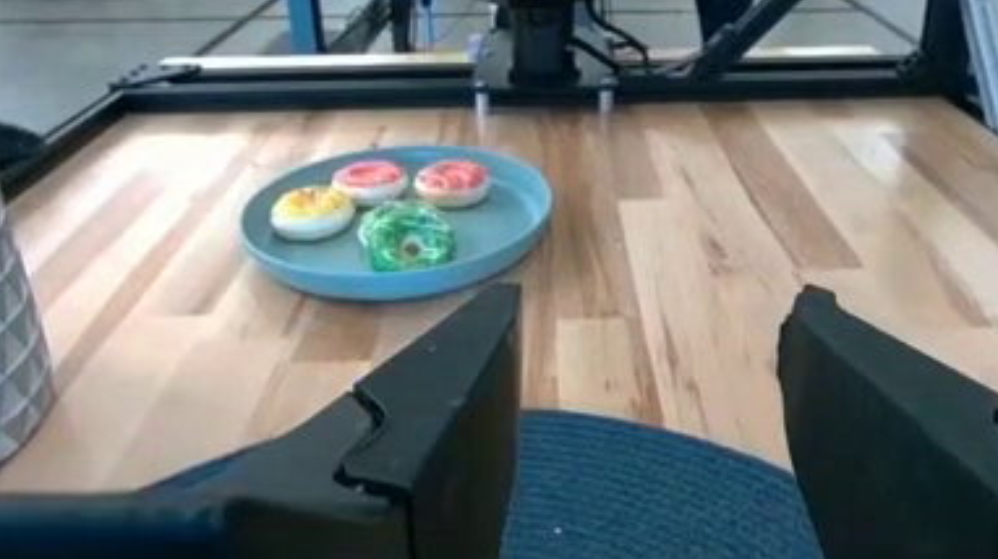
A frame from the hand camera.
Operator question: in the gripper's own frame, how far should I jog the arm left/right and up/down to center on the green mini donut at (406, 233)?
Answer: left by 0.118 m, down by 0.140 m
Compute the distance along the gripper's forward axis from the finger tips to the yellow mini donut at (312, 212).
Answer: 0.387 m
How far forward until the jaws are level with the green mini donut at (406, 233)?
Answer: 0.359 m
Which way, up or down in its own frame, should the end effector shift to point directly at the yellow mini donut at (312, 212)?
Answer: down
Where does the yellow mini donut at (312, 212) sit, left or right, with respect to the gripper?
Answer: left
